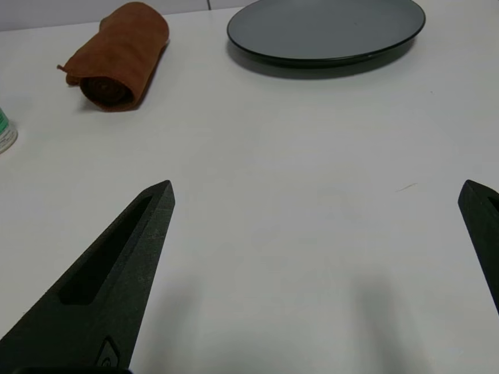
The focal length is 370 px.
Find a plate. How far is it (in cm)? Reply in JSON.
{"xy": [325, 28], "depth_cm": 46.2}
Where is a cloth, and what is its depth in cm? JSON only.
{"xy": [115, 55], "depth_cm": 35.5}
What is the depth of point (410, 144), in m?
0.297
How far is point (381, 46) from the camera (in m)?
0.396
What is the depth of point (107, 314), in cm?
7.9
